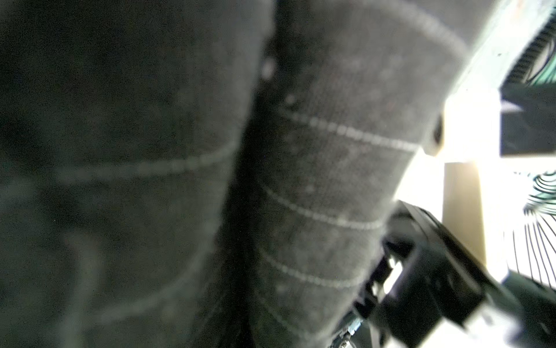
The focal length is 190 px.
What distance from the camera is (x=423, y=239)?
10.5 cm

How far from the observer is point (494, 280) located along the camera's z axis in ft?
0.292

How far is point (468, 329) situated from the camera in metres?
0.087

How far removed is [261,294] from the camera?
7.0 centimetres

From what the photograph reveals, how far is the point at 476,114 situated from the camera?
0.089 m

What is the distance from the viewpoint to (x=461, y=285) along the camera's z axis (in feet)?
0.305

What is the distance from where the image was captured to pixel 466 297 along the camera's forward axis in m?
0.089
